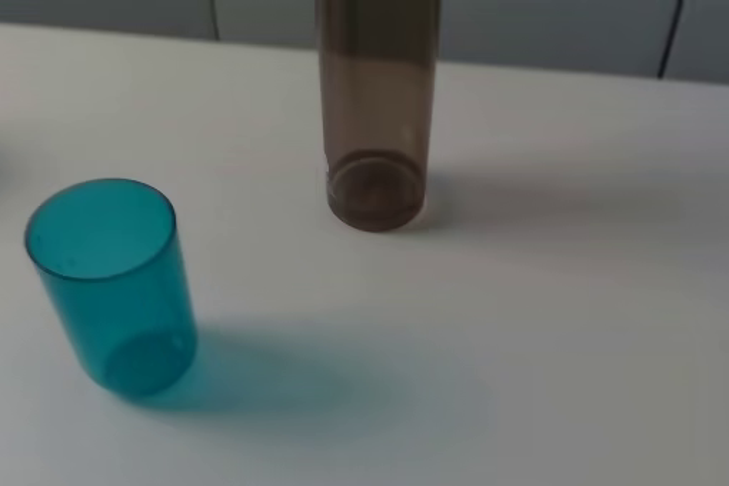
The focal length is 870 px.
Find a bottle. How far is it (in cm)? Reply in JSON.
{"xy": [376, 43], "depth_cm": 42.6}
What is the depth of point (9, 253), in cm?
52.0
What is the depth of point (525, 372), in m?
0.459
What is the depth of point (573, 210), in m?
0.534
